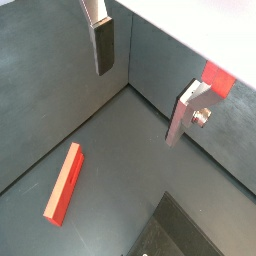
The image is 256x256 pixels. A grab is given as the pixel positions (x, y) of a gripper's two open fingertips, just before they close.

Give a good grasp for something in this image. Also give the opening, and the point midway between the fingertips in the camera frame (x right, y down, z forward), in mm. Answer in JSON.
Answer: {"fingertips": [[54, 180], [84, 188]], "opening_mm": 58, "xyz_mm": [-101, 75, 282]}

